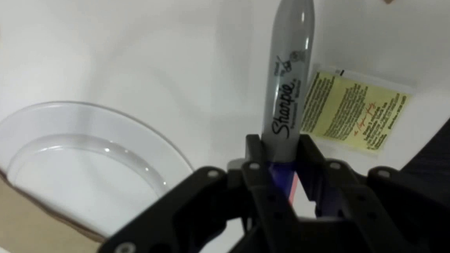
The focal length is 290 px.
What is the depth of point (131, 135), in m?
0.21
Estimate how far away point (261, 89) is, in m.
0.19
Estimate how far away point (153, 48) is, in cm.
18.2
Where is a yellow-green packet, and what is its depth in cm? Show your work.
Location: (356, 111)
Endpoints: (344, 144), (363, 81)
Apparent size = sqrt((363 - 344)^2 + (144 - 81)^2) = 66 px
Real size: about 4.8 cm
Depth = focal length * real size / apparent size = 290 * 4.8 / 66 = 21.1 cm
